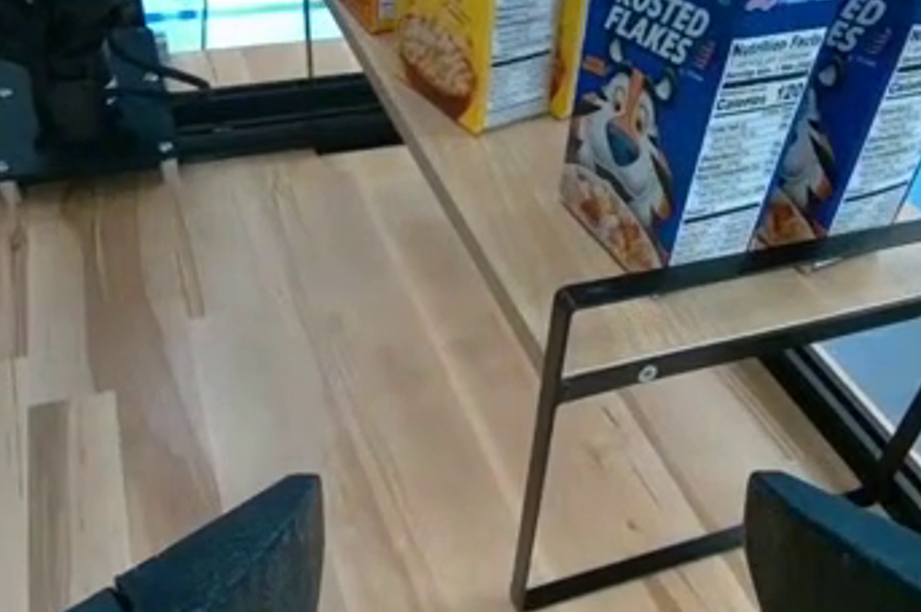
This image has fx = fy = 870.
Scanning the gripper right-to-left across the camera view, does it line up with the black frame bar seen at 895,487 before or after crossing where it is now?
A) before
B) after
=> A
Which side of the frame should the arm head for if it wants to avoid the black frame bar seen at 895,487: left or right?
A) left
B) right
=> A
